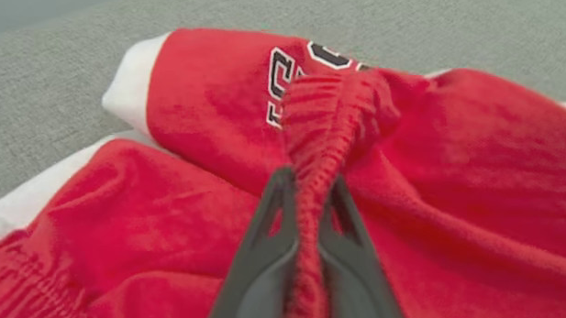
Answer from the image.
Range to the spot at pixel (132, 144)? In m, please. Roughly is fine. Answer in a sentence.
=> The camera is separated from the spot at pixel (132, 144) by 0.15 m.
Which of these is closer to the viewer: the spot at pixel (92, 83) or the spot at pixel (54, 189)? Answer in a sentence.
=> Depth-wise, of the spot at pixel (92, 83) and the spot at pixel (54, 189), the nearer is the spot at pixel (54, 189).
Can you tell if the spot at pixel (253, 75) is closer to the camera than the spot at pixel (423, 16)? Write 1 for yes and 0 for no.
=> 1
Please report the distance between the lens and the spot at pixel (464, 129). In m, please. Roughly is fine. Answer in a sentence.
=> By my estimate, the spot at pixel (464, 129) is 0.14 m from the camera.
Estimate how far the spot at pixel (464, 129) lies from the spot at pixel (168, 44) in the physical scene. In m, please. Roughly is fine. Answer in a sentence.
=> The straight-line distance between the spot at pixel (168, 44) and the spot at pixel (464, 129) is 0.11 m.
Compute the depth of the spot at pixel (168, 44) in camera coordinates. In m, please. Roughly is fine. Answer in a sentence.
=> The distance between the lens and the spot at pixel (168, 44) is 0.16 m.
